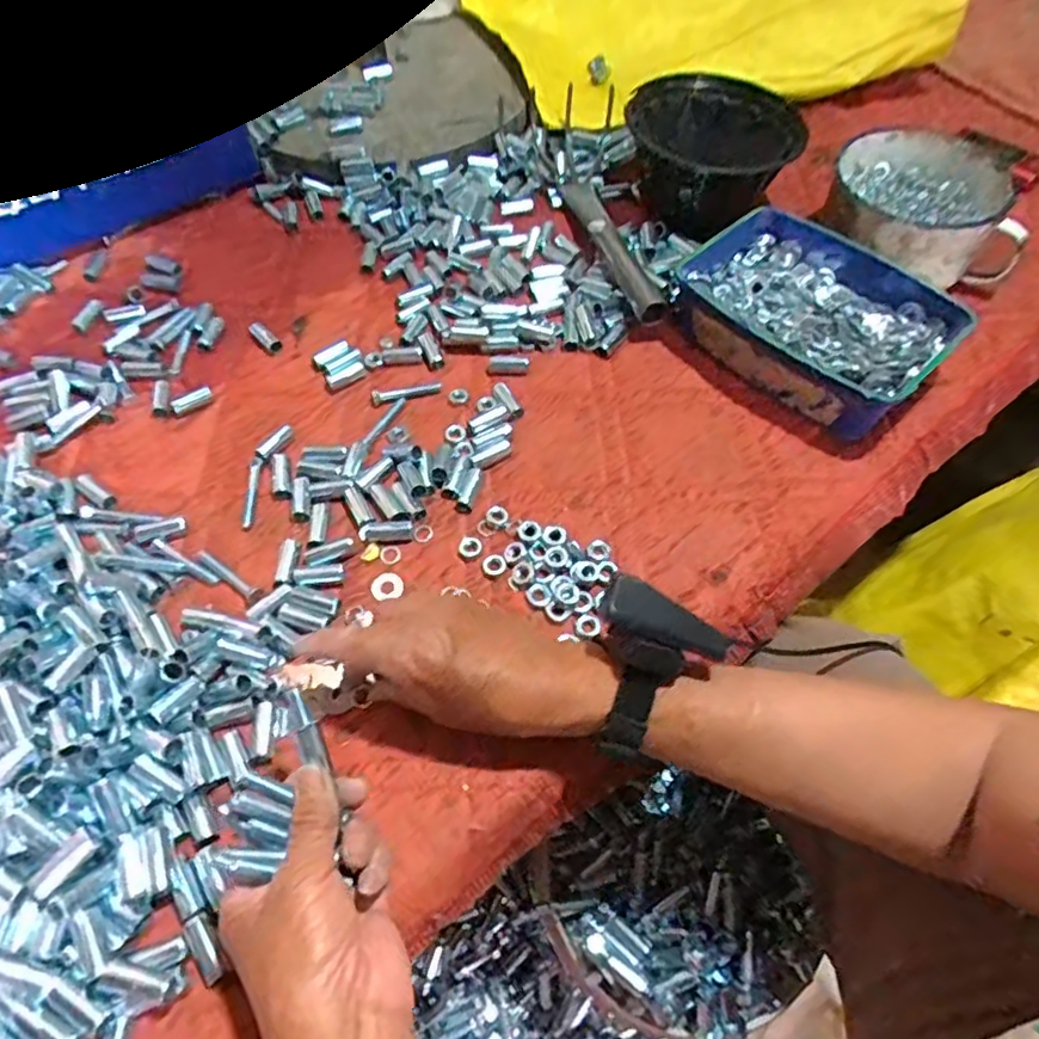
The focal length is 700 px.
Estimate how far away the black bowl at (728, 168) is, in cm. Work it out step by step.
Edges: (629, 131), (808, 131)
Physical size ≈ 17.1 cm
Apparent size = 808 - 629 = 179 px
Distance = focal length · physical size / apparent size = 700 · 17.1 / 179 = 66.9 cm
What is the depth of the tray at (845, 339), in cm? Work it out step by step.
Edges: (701, 245), (921, 385)
Physical size ≈ 21.9 cm
Apparent size = √((921 - 701)² + (385 - 245)²) = 261 px
Distance = focal length · physical size / apparent size = 700 · 21.9 / 261 = 58.7 cm
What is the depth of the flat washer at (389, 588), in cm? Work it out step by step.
Edges: (370, 587), (404, 587)
Physical size ≈ 2.4 cm
Apparent size = 404 - 370 = 34 px
Distance = focal length · physical size / apparent size = 700 · 2.4 / 34 = 49.4 cm
